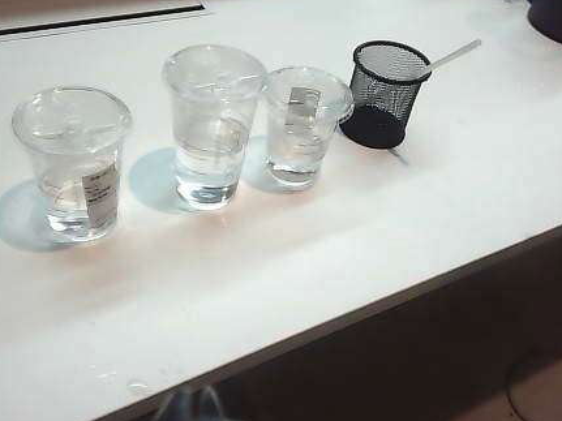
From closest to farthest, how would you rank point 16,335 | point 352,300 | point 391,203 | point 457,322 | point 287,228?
point 16,335 → point 352,300 → point 287,228 → point 391,203 → point 457,322

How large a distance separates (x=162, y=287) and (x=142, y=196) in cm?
11.9

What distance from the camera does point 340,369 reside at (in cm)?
131.9

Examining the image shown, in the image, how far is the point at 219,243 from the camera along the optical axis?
58.1 centimetres

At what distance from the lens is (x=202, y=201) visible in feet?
1.979

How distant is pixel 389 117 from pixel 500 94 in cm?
26.0

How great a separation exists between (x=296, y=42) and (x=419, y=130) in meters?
0.246

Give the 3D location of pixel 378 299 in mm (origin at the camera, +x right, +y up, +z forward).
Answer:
(91, -83, 565)

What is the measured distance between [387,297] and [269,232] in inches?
5.17

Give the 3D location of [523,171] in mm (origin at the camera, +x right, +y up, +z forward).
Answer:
(296, 49, 741)

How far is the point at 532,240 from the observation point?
2.185 ft

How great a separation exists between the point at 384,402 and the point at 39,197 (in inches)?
36.61

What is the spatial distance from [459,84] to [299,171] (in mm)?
366

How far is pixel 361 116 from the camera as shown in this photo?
0.706 metres

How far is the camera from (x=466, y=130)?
2.579ft

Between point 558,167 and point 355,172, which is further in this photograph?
point 558,167

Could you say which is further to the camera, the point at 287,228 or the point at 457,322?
the point at 457,322

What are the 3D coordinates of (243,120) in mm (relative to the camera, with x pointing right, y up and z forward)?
(-35, 83, 539)

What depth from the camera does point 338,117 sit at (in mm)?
586

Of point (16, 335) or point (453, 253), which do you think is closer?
point (16, 335)

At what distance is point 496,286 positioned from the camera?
1.564 metres

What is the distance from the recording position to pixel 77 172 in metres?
0.484

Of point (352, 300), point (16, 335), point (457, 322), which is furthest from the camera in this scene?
point (457, 322)
